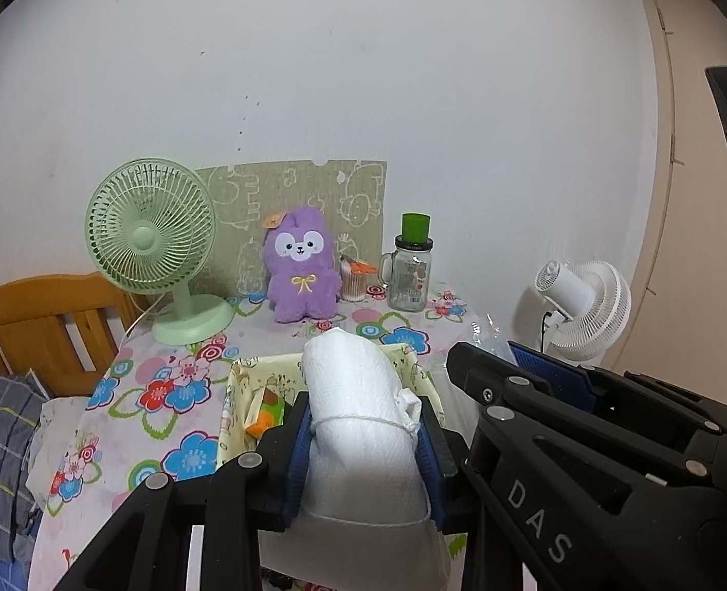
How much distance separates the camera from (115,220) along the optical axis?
1.116ft

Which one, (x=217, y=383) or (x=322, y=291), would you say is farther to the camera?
(x=322, y=291)

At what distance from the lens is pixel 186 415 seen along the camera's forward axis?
1.146ft

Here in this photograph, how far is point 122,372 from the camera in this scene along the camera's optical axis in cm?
40.5

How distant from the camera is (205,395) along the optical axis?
1.279ft

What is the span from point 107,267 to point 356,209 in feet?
1.626

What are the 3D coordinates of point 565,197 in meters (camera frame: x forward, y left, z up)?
(0.760, -0.588, 0.299)

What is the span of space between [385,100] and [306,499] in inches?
26.85

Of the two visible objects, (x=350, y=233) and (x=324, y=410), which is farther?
(x=350, y=233)

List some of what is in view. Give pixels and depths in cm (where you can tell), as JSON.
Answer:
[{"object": "cotton swab cup", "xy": [355, 281], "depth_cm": 63.6}, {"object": "purple plush toy", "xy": [300, 265], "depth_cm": 56.1}, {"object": "pale yellow fabric basket", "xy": [411, 359], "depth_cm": 32.7}, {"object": "glass jar", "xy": [409, 273]}, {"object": "white rolled towel", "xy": [358, 423], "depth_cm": 8.1}, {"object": "white fan", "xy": [583, 309], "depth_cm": 67.6}]

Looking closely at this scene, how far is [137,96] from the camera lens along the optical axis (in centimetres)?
42.7

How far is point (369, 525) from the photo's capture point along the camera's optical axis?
0.220 ft

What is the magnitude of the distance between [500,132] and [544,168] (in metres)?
0.177

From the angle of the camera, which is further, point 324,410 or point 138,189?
point 138,189

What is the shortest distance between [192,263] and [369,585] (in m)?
0.478

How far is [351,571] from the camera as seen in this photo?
64mm

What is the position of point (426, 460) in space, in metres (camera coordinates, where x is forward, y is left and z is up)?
(0.076, -0.017, -0.044)

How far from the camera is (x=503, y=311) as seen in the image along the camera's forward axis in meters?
0.875
